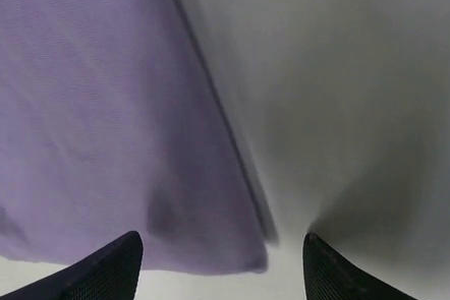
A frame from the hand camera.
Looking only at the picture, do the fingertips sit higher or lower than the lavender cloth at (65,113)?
Lower
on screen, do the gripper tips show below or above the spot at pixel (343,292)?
Above
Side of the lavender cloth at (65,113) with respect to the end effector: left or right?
Left
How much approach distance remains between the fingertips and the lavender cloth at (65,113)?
5.4 cm
